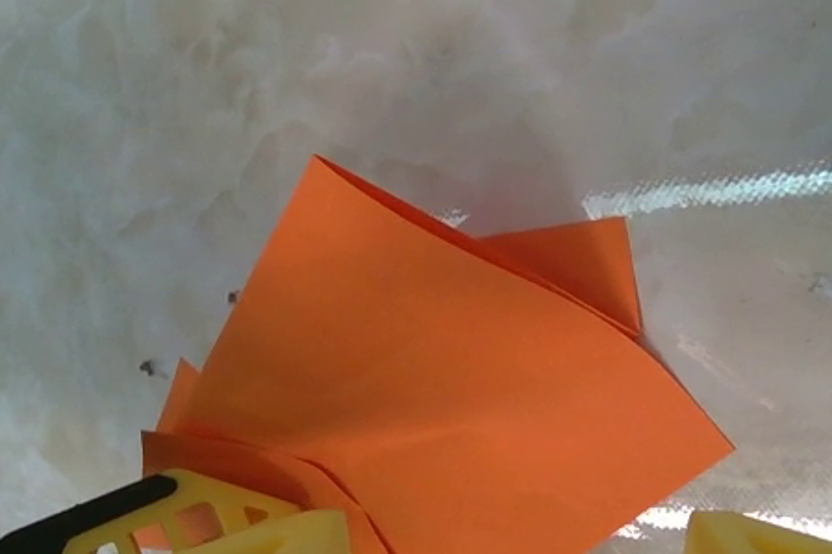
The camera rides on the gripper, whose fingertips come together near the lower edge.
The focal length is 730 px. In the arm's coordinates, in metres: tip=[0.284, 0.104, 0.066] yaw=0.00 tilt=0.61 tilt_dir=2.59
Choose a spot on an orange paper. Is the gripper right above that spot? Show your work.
Orange paper: pixel (436, 382)
Going straight down, the gripper lands at: (671, 409)
Error right in the picture ≈ -0.054 m
Error up in the picture ≈ -0.001 m
Picture right, in the arm's axes = (cos(yaw), sin(yaw)) = (cos(0.00), sin(0.00)) = (1.000, 0.000)
Picture up, in the arm's axes = (-sin(yaw), cos(yaw)) = (0.000, 1.000)
Move = error right · picture right + error up · picture up = -0.054 · (1.000, 0.000) + (-0.001) · (0.000, 1.000) = (-0.054, -0.001) m
New position = tip + move = (0.284, 0.104) + (-0.054, -0.001) = (0.230, 0.103) m
Distance to move = √((-0.054)² + (-0.001)²) = 0.054 m
Lined up (within 0.02 m)? 0.054 ≥ 0.02, so no
